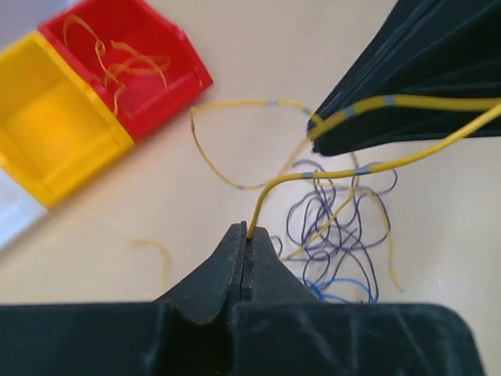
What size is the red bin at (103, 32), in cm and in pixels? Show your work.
Real size ≈ 18.4 cm
Edge pixels: (83, 0), (179, 110)
Size in the image = √((179 − 83)² + (110 − 0)²) = 146 px
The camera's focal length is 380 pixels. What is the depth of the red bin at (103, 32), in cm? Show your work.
Depth = focal length × real size ÷ size in the image = 380 × 18.4 ÷ 146 = 47.9 cm
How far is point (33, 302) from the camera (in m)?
0.411
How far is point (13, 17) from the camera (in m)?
0.507
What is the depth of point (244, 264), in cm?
10.1
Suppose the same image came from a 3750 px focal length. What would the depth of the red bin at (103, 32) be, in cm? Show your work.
Depth = focal length × real size ÷ size in the image = 3750 × 18.4 ÷ 146 = 472.6 cm
